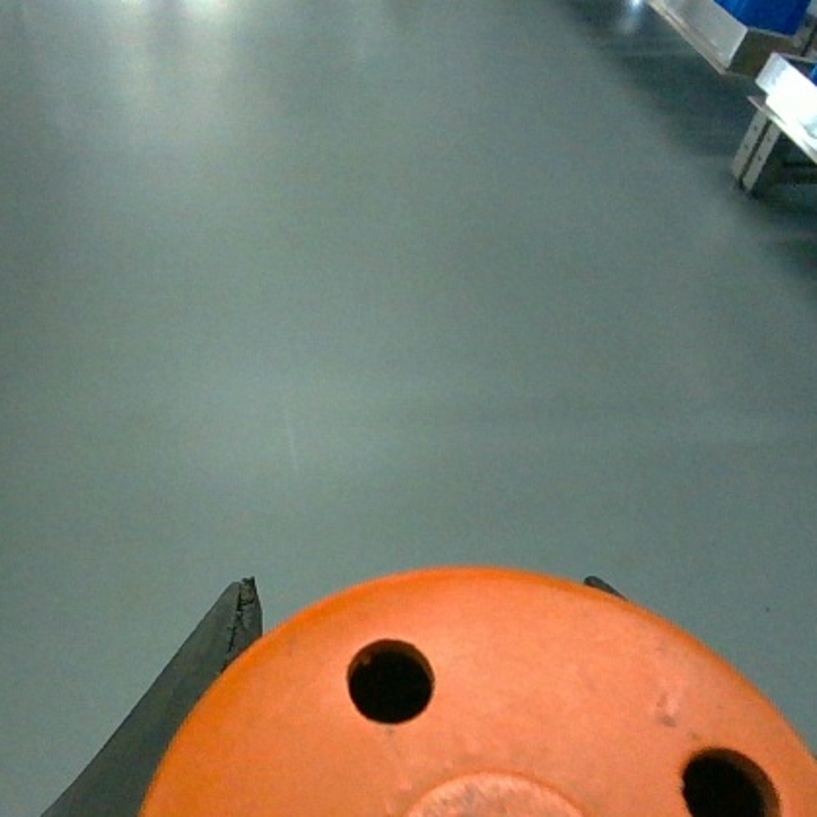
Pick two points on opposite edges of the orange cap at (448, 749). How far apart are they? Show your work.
Actual size ≈ 5.6 cm
Edges: (169, 749), (808, 749)
Apparent size = 808 - 169 = 639 px
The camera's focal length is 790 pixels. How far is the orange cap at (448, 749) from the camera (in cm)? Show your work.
Distance = focal length × actual size / apparent size = 790 × 5.6 / 639 = 6.9 cm
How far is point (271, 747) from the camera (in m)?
0.069
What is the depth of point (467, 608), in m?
0.071
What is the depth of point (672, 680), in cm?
6.8
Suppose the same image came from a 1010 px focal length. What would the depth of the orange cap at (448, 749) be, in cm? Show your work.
Distance = focal length × actual size / apparent size = 1010 × 5.6 / 639 = 8.9 cm
